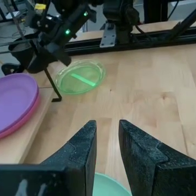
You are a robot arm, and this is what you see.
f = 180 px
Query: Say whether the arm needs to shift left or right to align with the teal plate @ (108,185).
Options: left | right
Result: right
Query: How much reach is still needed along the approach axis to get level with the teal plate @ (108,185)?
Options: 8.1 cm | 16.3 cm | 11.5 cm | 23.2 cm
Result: 11.5 cm
